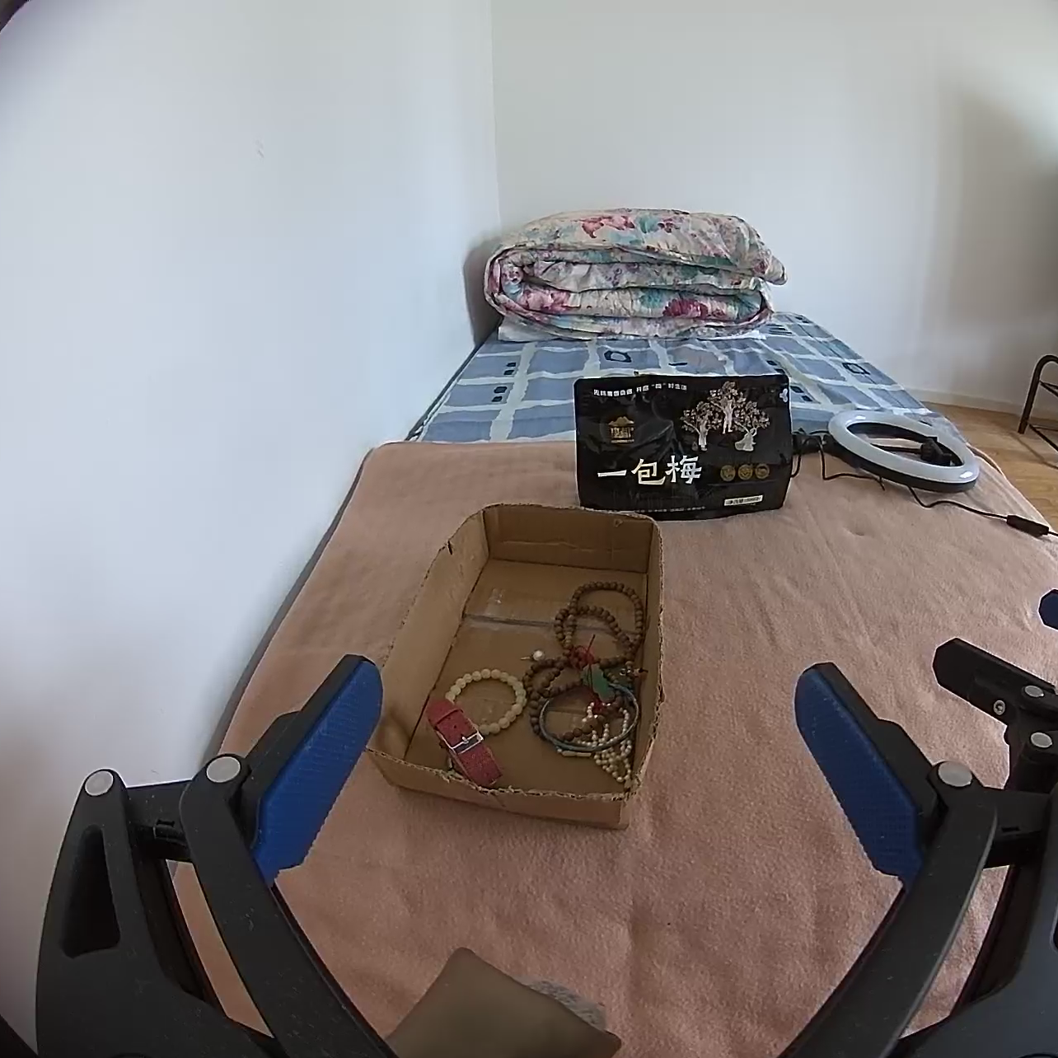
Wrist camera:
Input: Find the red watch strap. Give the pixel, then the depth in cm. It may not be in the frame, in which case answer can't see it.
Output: (465, 739), 27 centimeters
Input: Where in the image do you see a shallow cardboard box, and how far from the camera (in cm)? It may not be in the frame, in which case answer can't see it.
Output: (527, 659), 39 centimeters
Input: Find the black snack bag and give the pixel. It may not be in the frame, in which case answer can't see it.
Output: (683, 445)
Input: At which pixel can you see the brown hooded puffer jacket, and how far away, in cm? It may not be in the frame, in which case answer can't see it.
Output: can't see it
